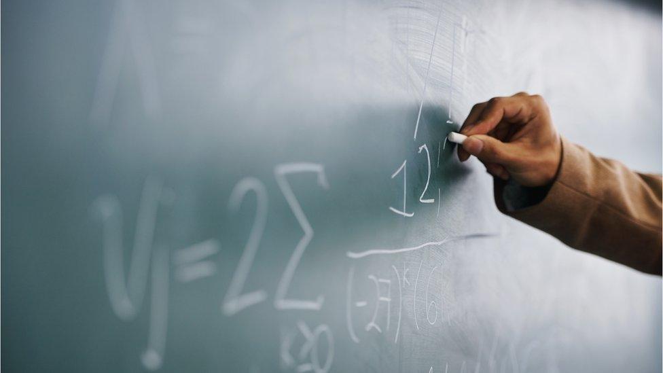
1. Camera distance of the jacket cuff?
1.47 m
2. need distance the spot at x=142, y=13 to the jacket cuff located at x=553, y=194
0.68 m
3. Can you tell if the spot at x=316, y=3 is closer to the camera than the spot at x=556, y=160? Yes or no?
yes
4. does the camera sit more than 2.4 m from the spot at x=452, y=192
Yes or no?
no
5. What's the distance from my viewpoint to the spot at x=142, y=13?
1.04 m
